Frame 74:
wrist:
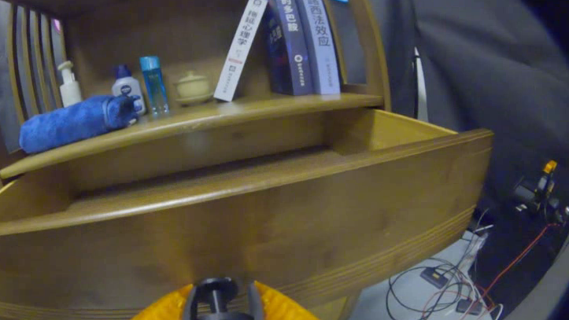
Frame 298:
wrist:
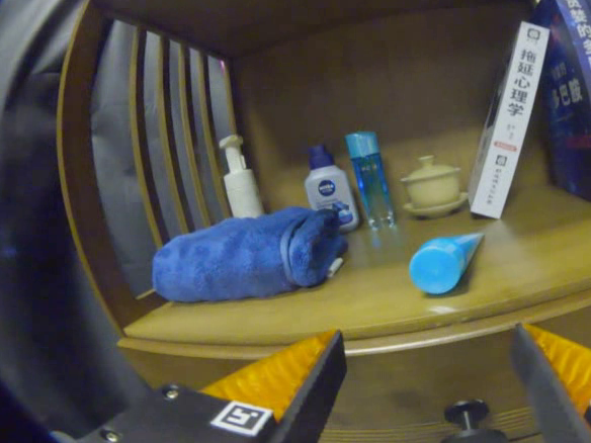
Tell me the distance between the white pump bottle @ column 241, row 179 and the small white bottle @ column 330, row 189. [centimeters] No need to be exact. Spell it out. thirteen centimetres
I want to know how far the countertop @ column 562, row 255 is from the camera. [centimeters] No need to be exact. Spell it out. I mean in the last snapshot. sixteen centimetres
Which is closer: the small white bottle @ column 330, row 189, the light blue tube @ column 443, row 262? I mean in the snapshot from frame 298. the light blue tube
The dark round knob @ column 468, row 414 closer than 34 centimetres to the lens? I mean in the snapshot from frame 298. yes
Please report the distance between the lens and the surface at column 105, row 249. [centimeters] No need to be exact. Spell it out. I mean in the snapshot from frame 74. eleven centimetres
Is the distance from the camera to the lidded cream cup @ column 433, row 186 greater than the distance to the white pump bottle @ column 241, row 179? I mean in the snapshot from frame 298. no
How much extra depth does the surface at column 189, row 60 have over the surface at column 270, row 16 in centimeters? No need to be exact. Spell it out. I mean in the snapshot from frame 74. twelve centimetres
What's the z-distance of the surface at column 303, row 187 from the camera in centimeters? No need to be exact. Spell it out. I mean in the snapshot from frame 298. fifty-four centimetres
